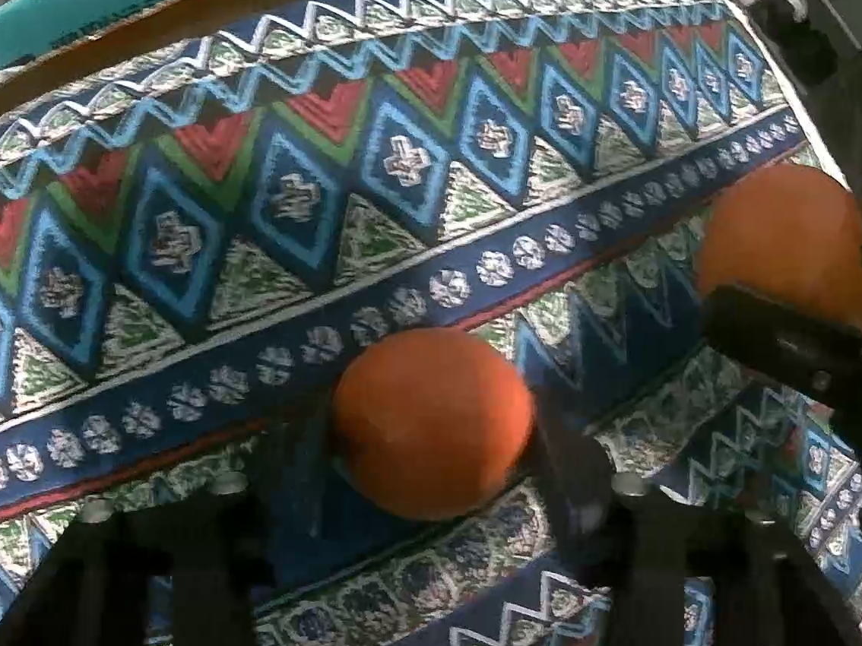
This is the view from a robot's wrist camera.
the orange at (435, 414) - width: 42 mm
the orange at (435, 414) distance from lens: 91 mm
